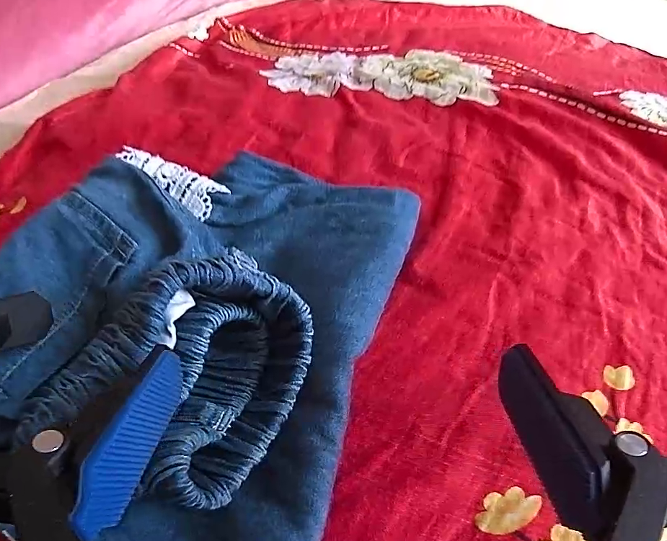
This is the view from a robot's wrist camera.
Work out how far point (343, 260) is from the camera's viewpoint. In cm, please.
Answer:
18.8
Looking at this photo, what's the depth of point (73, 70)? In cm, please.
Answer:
53.3
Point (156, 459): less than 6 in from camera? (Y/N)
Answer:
Y
